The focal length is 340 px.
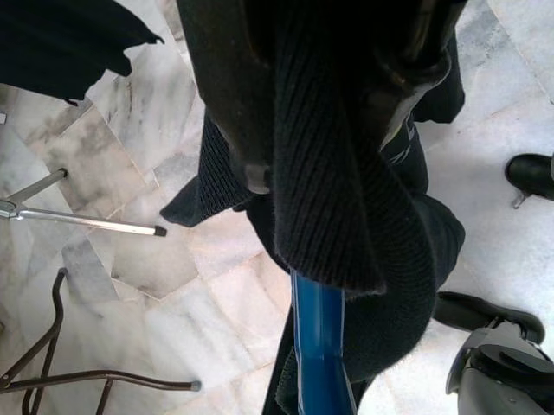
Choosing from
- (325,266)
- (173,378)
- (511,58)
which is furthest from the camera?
(173,378)

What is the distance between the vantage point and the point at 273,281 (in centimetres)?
82.8

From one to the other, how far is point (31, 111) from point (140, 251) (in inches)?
25.53

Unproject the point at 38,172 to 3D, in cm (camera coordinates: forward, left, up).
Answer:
(114.1, 80.5, 14.1)

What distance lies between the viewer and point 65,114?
107.9cm

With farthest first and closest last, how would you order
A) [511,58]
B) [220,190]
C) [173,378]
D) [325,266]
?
[173,378] > [511,58] > [220,190] > [325,266]

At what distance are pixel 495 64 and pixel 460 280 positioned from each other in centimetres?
40.7

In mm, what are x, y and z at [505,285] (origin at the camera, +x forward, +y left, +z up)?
(630, -420, -132)

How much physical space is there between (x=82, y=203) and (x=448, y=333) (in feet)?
3.467

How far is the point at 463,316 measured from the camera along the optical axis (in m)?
0.636

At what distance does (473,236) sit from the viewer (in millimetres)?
646

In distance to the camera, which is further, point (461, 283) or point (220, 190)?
point (461, 283)

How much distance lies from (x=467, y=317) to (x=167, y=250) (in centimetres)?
73.1

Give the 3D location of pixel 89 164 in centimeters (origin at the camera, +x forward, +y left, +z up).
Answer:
(104.5, 57.8, 15.2)

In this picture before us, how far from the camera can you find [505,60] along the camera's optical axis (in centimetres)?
61.8

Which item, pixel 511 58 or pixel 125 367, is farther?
pixel 125 367

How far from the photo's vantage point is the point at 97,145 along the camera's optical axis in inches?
40.54

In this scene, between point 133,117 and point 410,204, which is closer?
point 410,204

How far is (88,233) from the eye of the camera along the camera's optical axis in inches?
41.65

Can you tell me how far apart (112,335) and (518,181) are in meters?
1.110

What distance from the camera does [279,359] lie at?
0.154m

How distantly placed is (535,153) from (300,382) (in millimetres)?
694

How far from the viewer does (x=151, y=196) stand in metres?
0.957
